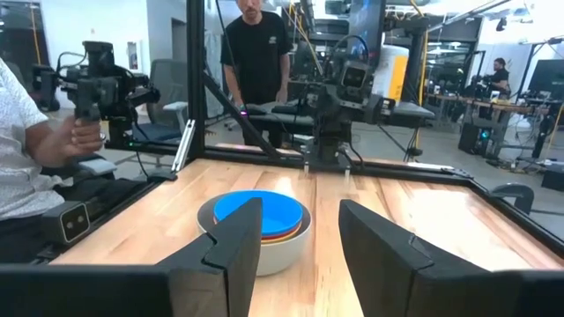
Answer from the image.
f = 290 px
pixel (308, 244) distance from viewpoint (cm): 44.3
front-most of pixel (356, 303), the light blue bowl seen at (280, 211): pixel (356, 303)
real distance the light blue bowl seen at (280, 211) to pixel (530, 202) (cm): 59.3
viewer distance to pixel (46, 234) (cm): 37.3
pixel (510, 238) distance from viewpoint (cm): 50.0
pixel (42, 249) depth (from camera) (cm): 37.8
